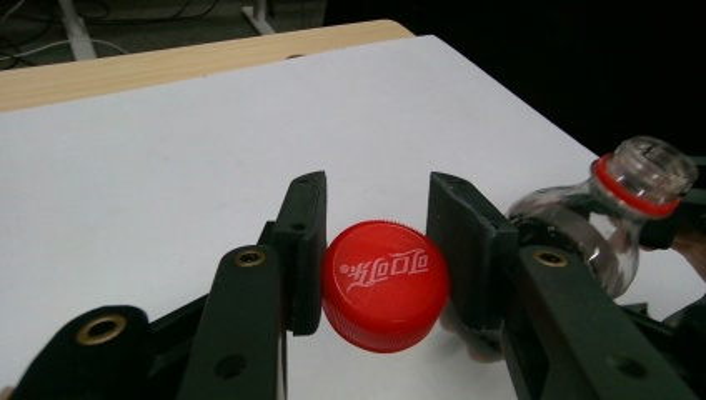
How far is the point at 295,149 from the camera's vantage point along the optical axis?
36.5cm

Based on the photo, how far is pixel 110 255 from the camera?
0.839ft

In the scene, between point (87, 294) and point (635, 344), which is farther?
point (87, 294)

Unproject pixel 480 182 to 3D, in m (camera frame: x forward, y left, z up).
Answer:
(0.399, -0.143, 0.019)

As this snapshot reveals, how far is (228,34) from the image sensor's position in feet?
5.056

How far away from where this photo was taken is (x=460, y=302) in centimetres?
9.0

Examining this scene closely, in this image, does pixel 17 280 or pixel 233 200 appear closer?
pixel 17 280

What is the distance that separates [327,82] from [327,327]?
11.99 inches

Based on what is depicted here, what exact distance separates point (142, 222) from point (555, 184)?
17.03 inches

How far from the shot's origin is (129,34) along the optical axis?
1.377 metres

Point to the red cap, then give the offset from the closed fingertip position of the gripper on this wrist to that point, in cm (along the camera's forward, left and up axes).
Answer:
(383,284), offset (-2.6, 0.3, -1.4)

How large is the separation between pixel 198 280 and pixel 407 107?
32.0cm

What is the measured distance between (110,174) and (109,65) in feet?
0.590

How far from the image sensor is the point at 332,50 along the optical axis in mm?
500

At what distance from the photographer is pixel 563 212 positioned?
0.162 m

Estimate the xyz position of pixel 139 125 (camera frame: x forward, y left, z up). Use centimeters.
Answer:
(33.6, 19.9, 6.9)

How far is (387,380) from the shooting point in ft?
0.808

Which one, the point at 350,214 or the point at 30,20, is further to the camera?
the point at 30,20
